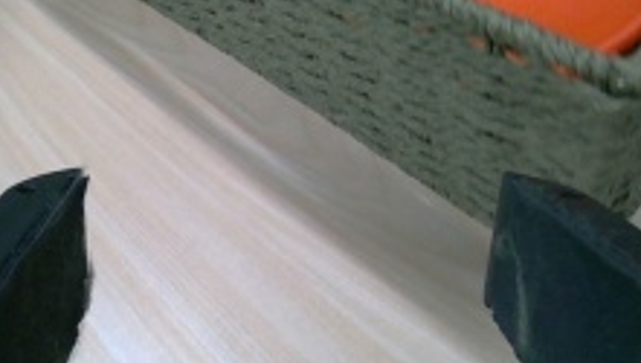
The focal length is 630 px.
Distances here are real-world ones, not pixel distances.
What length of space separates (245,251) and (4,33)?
244 mm

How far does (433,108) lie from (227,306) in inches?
4.83

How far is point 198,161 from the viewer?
0.988 ft

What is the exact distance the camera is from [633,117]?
0.477 ft

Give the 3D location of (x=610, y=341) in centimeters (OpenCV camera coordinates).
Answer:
(3.3, 1.8, 7.9)

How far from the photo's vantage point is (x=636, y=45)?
0.25m

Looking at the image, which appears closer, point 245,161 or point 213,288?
point 213,288

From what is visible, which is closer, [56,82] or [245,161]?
[245,161]

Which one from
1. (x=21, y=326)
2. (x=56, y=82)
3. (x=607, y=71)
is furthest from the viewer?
(x=56, y=82)

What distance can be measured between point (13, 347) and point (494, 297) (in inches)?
2.93

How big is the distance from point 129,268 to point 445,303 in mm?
141

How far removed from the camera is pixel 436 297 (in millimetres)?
246

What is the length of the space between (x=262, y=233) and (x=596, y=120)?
15.7 centimetres

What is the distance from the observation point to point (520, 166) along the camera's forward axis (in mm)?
193

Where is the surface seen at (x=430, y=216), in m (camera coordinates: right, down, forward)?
(0.042, 0.014, 0.260)

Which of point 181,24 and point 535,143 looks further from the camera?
point 181,24

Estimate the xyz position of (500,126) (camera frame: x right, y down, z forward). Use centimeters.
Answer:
(4.9, -1.5, 18.3)

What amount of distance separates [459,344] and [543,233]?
15.4cm

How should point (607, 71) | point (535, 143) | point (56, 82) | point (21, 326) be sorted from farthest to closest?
1. point (56, 82)
2. point (535, 143)
3. point (607, 71)
4. point (21, 326)

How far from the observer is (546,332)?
0.302 ft

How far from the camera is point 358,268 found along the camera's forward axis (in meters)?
0.26

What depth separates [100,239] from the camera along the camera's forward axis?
0.976 ft

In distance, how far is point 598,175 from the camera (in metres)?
0.17
